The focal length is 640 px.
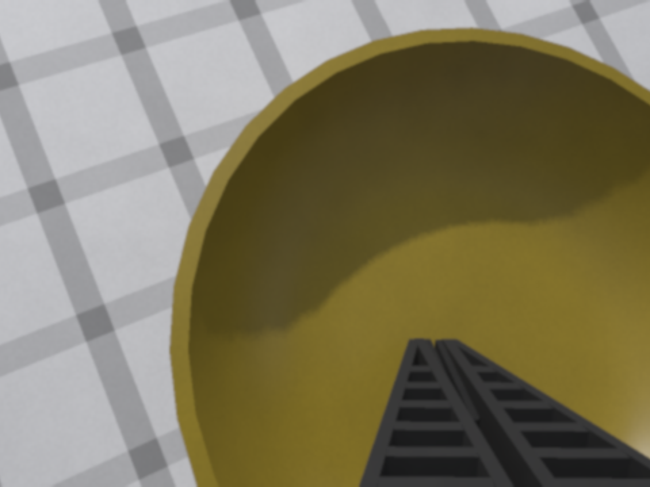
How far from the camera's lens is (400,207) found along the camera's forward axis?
141mm

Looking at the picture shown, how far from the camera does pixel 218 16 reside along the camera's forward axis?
14.7 centimetres

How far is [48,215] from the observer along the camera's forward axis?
12.8 centimetres

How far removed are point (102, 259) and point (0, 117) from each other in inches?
1.47

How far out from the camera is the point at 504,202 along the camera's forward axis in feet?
0.480

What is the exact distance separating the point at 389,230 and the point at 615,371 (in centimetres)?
5.8

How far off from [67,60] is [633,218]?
12.9 centimetres

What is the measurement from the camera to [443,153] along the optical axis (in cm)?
14.2

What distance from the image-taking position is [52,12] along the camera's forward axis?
0.454 feet

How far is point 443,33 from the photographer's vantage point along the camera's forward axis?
0.421 ft

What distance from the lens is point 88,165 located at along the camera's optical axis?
0.132 m

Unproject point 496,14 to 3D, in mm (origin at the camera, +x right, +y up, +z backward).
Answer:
(43, 58, -164)

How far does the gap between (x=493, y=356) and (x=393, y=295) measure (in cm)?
2.5

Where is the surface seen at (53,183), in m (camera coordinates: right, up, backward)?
(-0.056, 0.012, -0.130)

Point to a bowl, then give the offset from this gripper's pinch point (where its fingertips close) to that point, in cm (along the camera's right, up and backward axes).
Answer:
[454, 238], offset (0.7, 2.4, -1.3)
